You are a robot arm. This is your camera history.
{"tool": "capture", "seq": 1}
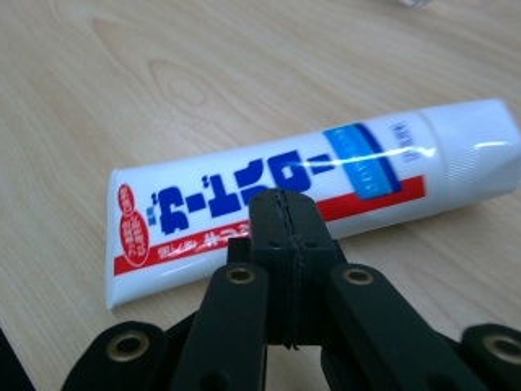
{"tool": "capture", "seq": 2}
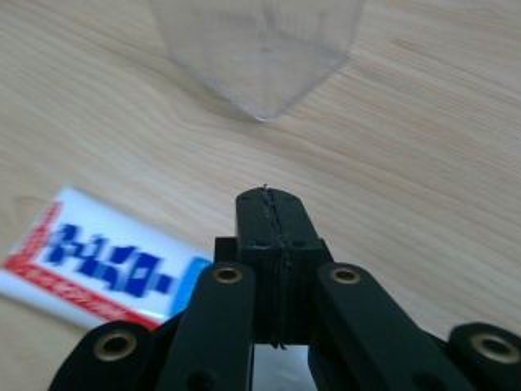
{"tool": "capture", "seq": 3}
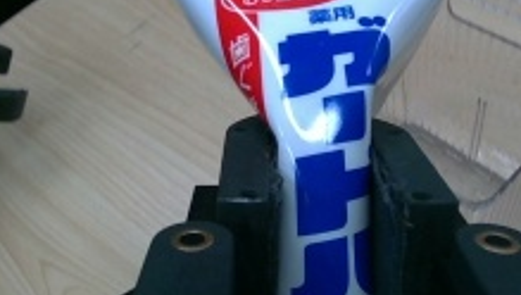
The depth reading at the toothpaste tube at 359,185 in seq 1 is 4.8 in.
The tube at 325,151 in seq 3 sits 3.4 in from the camera.
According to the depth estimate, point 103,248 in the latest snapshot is 12.9 in from the camera.
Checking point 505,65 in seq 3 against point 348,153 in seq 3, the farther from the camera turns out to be point 505,65 in seq 3.
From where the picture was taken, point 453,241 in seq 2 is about 6.5 in away.
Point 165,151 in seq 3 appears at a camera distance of 14.4 in.
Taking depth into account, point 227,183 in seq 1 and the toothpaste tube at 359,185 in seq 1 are 1.8 in apart.
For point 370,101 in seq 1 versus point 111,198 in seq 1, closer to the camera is point 111,198 in seq 1.
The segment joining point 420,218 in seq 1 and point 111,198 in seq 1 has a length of 4.9 in.
